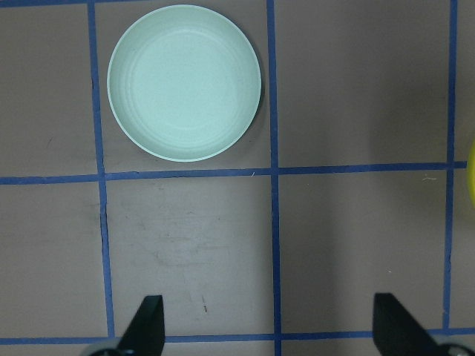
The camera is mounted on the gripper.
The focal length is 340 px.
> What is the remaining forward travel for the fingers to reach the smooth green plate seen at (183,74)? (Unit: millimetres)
324 millimetres.
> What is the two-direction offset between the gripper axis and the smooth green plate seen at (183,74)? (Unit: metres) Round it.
0.09 metres to the left; 0.17 metres up.
